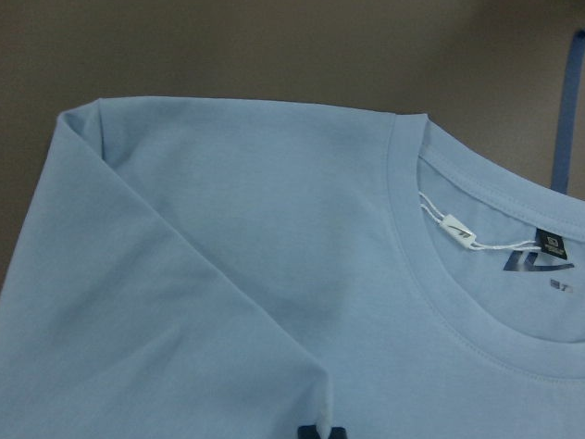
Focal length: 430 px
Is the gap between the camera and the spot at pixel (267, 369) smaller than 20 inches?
Yes.
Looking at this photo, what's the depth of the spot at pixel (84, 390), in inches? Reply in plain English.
The depth of the spot at pixel (84, 390) is 7.0 inches.
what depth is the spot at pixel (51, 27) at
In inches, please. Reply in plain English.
Seen from the camera, the spot at pixel (51, 27) lies at a depth of 8.9 inches.
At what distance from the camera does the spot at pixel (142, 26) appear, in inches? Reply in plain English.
From where the picture was taken, the spot at pixel (142, 26) is about 9.2 inches away.
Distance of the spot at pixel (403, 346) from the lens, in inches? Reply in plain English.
The range from the camera to the spot at pixel (403, 346) is 8.0 inches.
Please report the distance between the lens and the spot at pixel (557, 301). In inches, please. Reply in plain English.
The camera is separated from the spot at pixel (557, 301) by 8.7 inches.
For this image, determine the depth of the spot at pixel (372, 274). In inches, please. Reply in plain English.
The spot at pixel (372, 274) appears at a camera distance of 8.3 inches.
